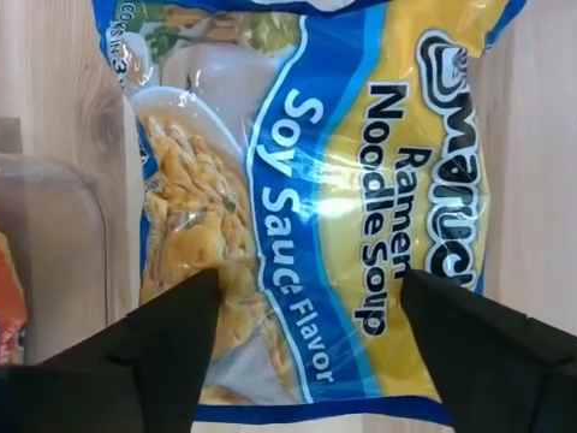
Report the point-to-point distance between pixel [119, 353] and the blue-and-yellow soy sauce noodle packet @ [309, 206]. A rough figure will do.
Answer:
Approximately 6 cm
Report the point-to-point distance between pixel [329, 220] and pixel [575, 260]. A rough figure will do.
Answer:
Approximately 11 cm
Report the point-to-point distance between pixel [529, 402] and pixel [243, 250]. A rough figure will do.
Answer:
Approximately 7 cm
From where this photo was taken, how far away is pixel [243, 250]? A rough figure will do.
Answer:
Approximately 10 cm
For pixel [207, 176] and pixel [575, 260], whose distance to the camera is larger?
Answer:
Pixel [575, 260]
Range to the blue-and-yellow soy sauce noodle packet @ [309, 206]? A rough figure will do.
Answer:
Approximately 10 cm
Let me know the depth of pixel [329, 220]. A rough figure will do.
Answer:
Approximately 10 cm
